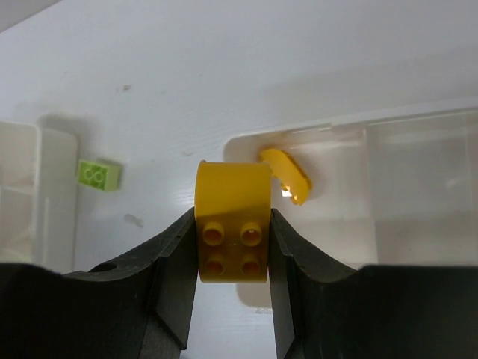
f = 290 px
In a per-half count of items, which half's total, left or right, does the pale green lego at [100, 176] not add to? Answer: Right.
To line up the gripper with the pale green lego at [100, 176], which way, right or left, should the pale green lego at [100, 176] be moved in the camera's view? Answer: Right.
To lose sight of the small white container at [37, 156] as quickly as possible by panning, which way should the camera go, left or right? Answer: Right.
